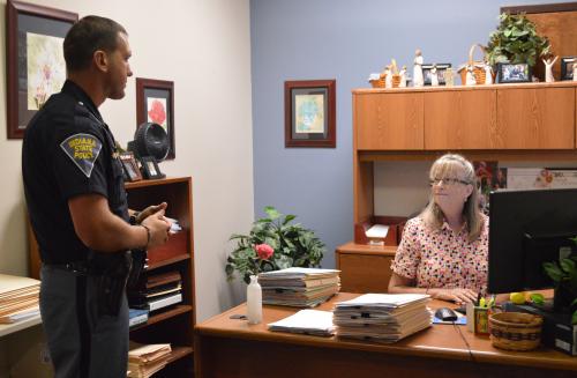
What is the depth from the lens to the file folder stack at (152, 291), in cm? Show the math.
Opposite edges: (129, 291), (182, 291)
True size across the line of sight ≈ 27.4 cm
Size in the image = 182 - 129 = 53 px
Focal length ≈ 690 px
Distance from the camera = focal length × true size / size in the image = 690 × 27.4 / 53 = 356.7 cm
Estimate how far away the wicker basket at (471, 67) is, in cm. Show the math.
Opposite edges: (472, 44), (476, 84)
True size across the line of sight ≈ 24.9 cm
Size in the image = √((476 - 472)² + (84 - 44)²) = 40 px
Distance from the camera = focal length × true size / size in the image = 690 × 24.9 / 40 = 429.5 cm
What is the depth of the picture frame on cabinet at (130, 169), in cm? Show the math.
Opposite edges: (125, 153), (134, 181)
True size across the line of sight ≈ 14.2 cm
Size in the image = √((134 - 125)² + (181 - 153)²) = 29 px
Distance from the camera = focal length × true size / size in the image = 690 × 14.2 / 29 = 337.9 cm
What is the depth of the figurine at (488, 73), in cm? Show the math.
Opposite edges: (487, 62), (489, 84)
True size across the line of sight ≈ 14.0 cm
Size in the image = √((489 - 487)² + (84 - 62)²) = 22 px
Distance from the camera = focal length × true size / size in the image = 690 × 14.0 / 22 = 439.1 cm
